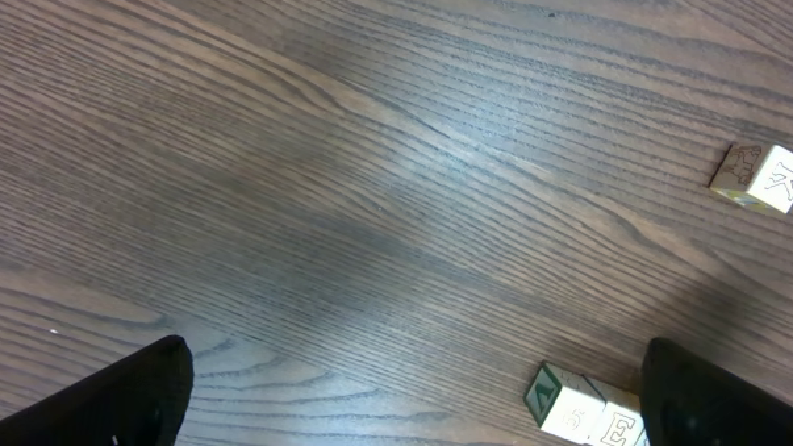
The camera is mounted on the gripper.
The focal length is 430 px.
Prompt: Taking the gripper as zero, is the block at <763, 175>'s sideways error toward the camera's left or right?
Response: Right

Prompt: Plotting raw top-origin pixel (x, y) centers on a standard y-up chart, which point sits nearer the chart's bottom, the cube at <620, 428> or the block at <763, 175>?
Response: The block

Prompt: If you had to nudge the block at <763, 175> out of the gripper's reach, which direction, right or left, in the camera frame would you nudge it?
Response: Right

Prompt: Once the picture is rotated 180 degrees, which would have the larger top-origin y pixel value, the cube at <620, 428> or the block at <763, 175>?
Response: The block

